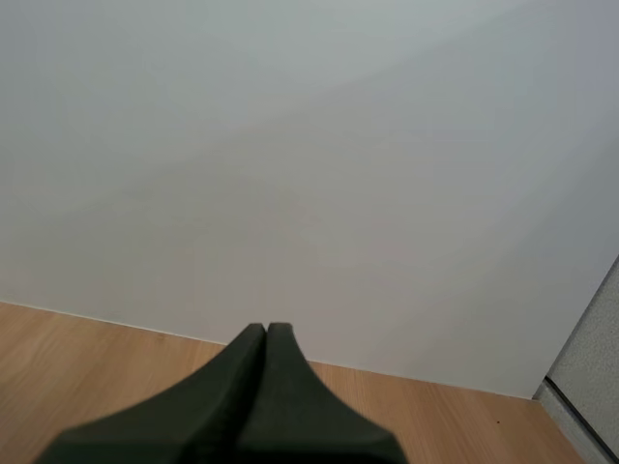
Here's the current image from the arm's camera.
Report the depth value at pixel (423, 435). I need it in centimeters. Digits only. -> 43.3
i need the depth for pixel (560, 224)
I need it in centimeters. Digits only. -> 44.9
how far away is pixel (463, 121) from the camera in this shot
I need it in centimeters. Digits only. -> 39.7
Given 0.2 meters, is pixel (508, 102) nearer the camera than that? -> no
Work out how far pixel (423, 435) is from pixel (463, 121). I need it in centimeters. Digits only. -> 35.8
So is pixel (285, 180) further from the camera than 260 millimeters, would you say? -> yes
